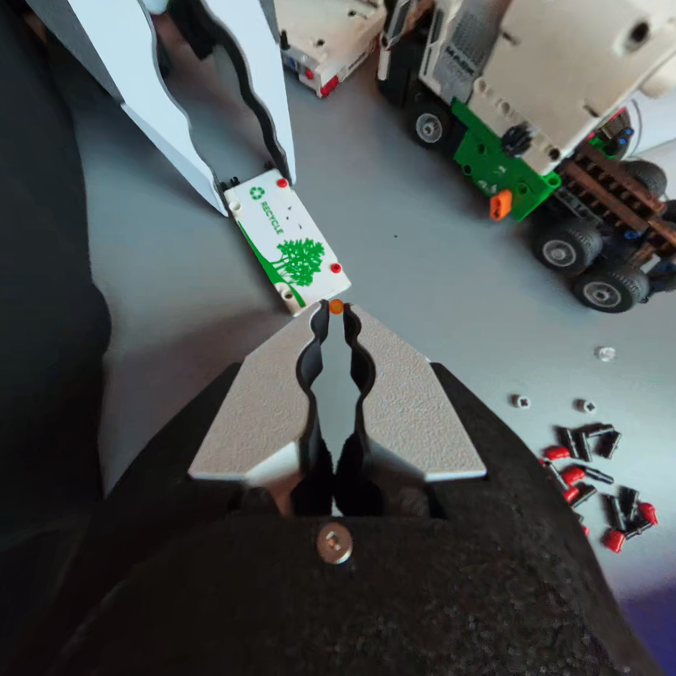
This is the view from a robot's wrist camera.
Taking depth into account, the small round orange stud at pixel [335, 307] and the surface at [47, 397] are 14.2 cm apart.
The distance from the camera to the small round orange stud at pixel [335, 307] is 14.5 cm.
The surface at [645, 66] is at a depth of 10.1 cm.
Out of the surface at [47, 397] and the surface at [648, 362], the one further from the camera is the surface at [648, 362].
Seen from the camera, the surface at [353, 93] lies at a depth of 20.6 cm.
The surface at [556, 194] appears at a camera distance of 17.0 cm.
